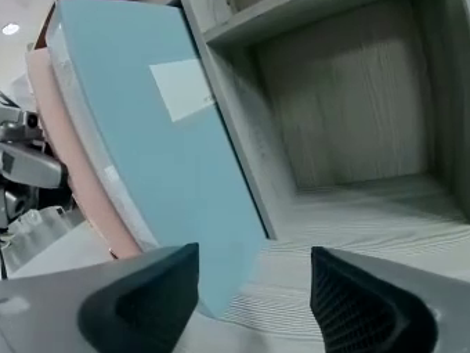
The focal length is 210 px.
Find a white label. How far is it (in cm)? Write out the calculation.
Pixel: (183, 83)
Edge pixels: (173, 62), (193, 112)
Size in pixels = √((193 − 173)² + (112 − 62)²) = 54 px
Real size ≈ 5.4 cm
Depth = focal length × real size / size in pixels = 210 × 5.4 / 54 = 21.0 cm
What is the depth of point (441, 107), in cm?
21.7
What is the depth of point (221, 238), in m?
0.209
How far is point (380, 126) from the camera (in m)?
0.286
